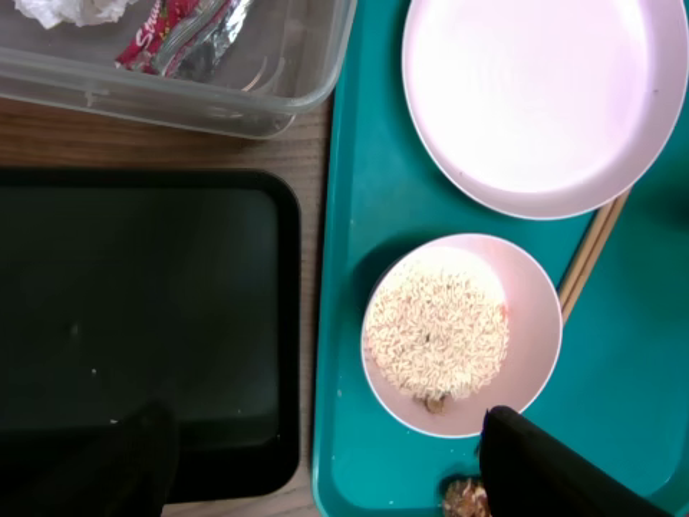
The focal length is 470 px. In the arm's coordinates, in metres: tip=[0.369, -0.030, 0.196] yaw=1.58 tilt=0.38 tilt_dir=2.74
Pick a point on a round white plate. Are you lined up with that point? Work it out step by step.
Round white plate: at (546, 79)
Where the gripper would land: (281, 278)
Gap right in the picture ≈ 0.170 m
Gap up in the picture ≈ 0.127 m
Picture right, in the arm's axes = (cos(yaw), sin(yaw)) = (cos(1.58), sin(1.58)) = (-0.009, 1.000)
Picture up, in the arm's axes = (-sin(yaw), cos(yaw)) = (-1.000, -0.009)
Move = gap right × picture right + gap up × picture up = 0.170 × (-0.009, 1.000) + 0.127 × (-1.000, -0.009) = (-0.129, 0.169) m
Goal = tip + move = (0.369, -0.030) + (-0.129, 0.169) = (0.240, 0.139) m
Length of the move = √((-0.129)² + 0.169²) = 0.213 m
Lined up (within 0.02 m)? 0.213 ≥ 0.02, so no
